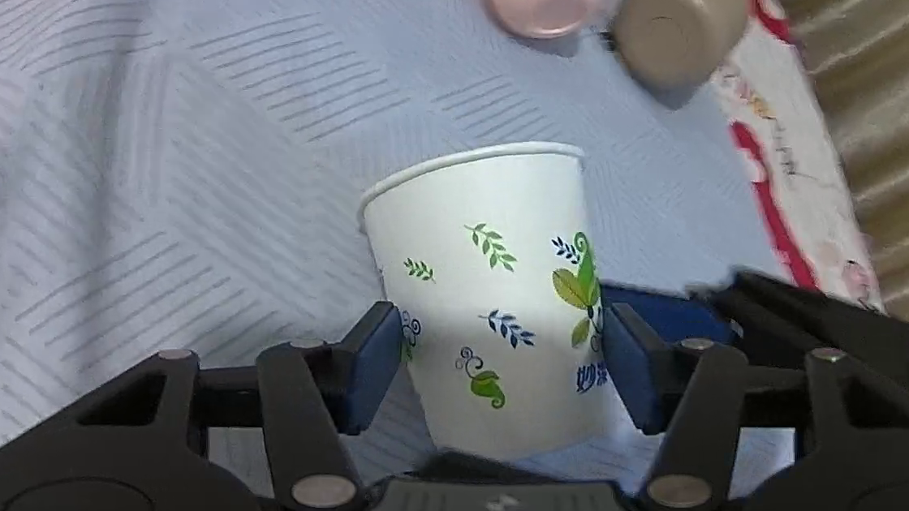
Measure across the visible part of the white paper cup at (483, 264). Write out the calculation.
Physical size ≈ 7.8 cm
Opposite edges: (467, 152), (512, 459)
Size in the image = √((512 - 467)² + (459 - 152)²) = 310 px
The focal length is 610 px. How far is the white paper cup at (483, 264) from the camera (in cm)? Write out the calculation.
Depth = focal length × physical size / size in the image = 610 × 7.8 / 310 = 15.3 cm
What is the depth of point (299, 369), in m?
0.091
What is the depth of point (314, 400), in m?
0.082
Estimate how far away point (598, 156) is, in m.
0.315
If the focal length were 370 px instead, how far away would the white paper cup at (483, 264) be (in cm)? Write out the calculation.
Depth = focal length × physical size / size in the image = 370 × 7.8 / 310 = 9.3 cm
